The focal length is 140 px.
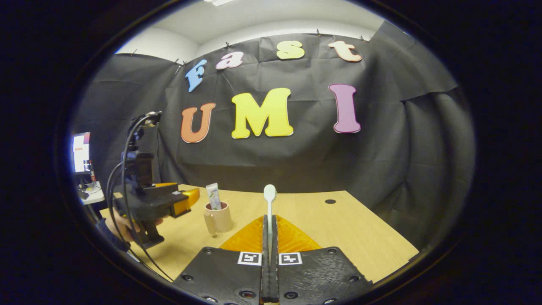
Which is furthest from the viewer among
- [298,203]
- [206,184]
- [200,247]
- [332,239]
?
[206,184]

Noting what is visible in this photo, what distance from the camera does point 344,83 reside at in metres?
0.585

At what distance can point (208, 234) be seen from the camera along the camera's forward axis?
312 millimetres

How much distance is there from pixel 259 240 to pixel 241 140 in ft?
2.383

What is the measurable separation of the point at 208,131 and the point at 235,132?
0.208 metres

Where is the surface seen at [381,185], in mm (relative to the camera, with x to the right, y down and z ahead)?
(630, 196, 581)

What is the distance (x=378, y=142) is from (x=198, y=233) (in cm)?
91.9

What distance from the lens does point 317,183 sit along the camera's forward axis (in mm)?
708

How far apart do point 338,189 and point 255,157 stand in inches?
20.48

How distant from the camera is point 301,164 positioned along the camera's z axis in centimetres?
71.0

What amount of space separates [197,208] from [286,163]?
511mm

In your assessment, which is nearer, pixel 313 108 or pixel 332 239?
pixel 332 239

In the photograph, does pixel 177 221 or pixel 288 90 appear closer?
pixel 177 221

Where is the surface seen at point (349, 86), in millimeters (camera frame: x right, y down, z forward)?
(423, -429, 560)

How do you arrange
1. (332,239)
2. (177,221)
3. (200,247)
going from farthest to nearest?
(177,221), (332,239), (200,247)

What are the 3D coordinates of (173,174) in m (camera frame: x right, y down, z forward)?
(-0.812, 0.174, 0.902)

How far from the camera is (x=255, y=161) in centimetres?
75.4

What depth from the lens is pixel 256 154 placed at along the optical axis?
0.752 m

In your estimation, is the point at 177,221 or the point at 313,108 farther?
the point at 313,108

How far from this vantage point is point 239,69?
30.37 inches

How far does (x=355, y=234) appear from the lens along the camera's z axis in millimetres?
281

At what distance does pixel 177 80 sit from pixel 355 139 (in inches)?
63.34

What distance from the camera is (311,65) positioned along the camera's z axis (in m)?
0.653
